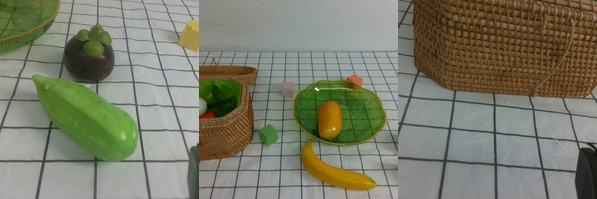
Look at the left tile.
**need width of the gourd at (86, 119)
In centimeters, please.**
5 centimeters.

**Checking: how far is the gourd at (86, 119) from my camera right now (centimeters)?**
22 centimeters.

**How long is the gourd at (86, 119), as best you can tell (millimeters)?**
121 millimeters.

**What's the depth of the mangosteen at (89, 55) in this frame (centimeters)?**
30 centimeters.

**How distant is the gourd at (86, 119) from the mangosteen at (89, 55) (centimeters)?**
11 centimeters.

